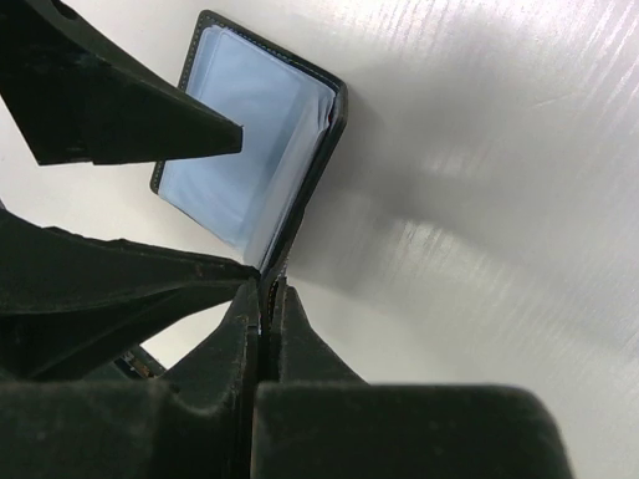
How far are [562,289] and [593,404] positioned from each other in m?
0.05

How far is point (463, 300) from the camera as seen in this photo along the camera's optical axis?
20.5cm

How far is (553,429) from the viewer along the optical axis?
1.34 inches

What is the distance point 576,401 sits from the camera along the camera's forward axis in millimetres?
192

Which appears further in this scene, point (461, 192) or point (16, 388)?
point (461, 192)

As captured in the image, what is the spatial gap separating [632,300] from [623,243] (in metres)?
0.02

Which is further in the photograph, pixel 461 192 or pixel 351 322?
pixel 351 322

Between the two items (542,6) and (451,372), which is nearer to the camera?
(542,6)

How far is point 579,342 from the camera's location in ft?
0.61

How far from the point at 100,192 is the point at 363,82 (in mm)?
196

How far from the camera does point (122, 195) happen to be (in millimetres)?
300

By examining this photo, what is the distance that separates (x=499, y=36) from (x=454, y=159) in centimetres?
4.6

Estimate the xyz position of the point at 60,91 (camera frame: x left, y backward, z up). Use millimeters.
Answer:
(82, -148, 47)

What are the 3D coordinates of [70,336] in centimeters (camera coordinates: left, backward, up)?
(7.0, -13.2, -2.7)

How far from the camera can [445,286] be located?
20.8 centimetres

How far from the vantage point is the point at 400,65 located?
196mm

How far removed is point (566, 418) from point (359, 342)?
0.292 ft

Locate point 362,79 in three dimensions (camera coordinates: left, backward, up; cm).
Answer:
(-1.8, -20.5, 6.7)

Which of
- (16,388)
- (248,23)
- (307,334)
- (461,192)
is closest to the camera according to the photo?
(16,388)

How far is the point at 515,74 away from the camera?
0.18 meters

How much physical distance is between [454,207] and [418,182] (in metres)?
0.02

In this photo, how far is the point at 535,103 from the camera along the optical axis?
0.576 ft

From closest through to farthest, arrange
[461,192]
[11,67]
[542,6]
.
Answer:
1. [11,67]
2. [542,6]
3. [461,192]
